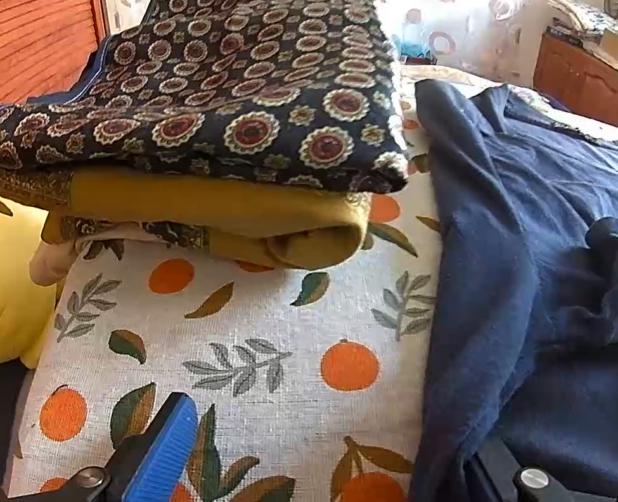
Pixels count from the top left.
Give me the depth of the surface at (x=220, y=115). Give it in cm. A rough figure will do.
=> About 12 centimeters.
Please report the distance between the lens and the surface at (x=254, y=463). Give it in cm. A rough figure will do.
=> About 11 centimeters.
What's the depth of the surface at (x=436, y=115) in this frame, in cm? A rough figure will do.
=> About 26 centimeters.
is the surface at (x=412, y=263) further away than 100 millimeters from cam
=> Yes.
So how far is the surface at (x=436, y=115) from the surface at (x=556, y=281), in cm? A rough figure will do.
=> About 15 centimeters.
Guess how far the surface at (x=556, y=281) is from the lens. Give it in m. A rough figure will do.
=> About 0.16 meters.
